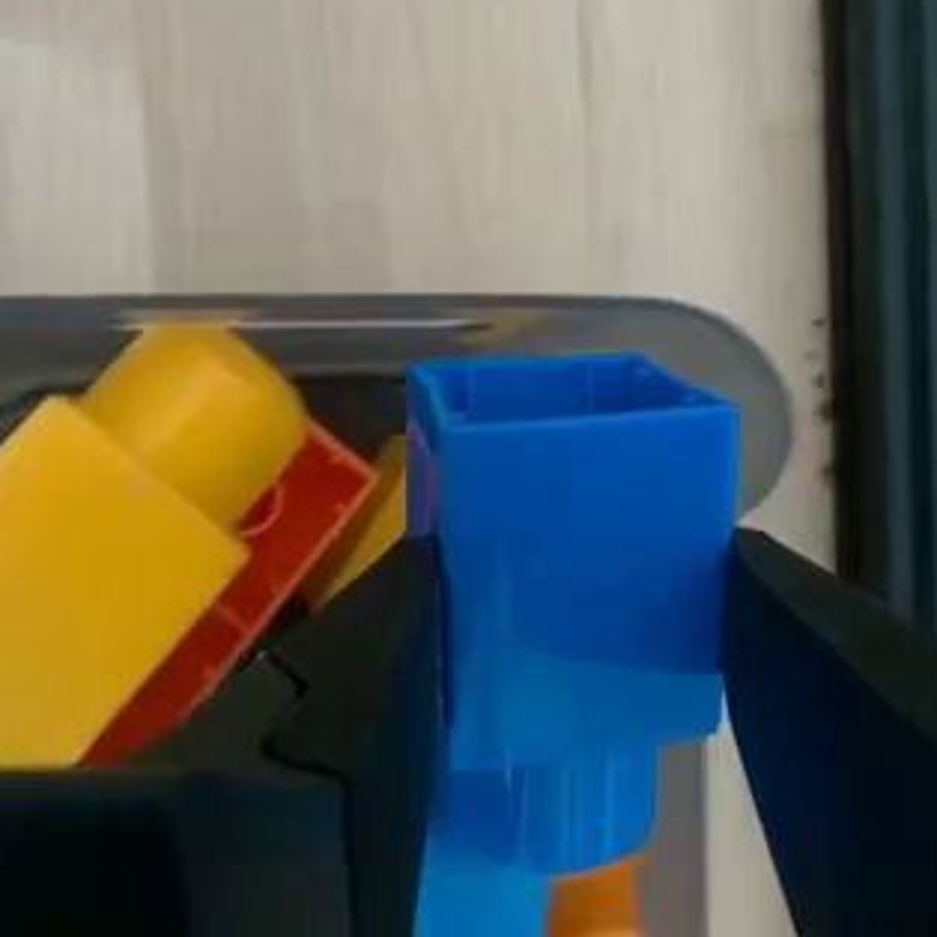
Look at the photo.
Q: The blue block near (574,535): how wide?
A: 0.028 m
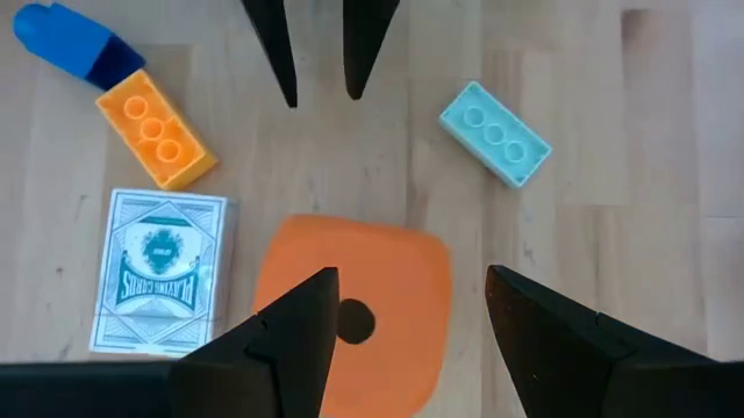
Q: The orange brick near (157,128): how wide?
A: 0.032 m
